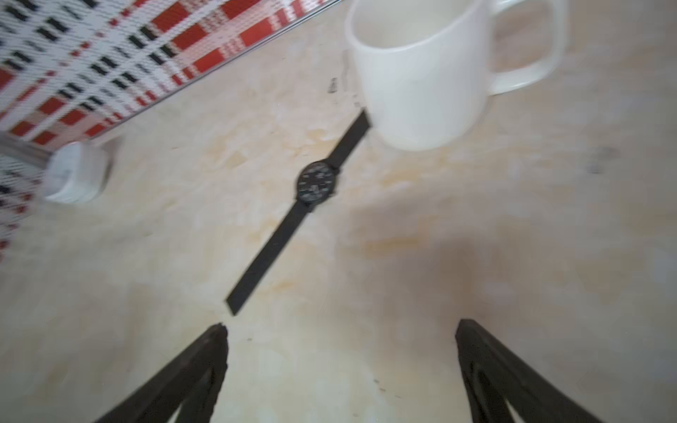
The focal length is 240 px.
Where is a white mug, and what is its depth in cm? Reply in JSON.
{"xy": [417, 73], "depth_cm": 13.2}
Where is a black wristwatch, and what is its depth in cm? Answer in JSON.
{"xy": [315, 181], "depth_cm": 22.1}
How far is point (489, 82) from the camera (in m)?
0.17
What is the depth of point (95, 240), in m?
0.35
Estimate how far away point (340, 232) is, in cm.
19.8
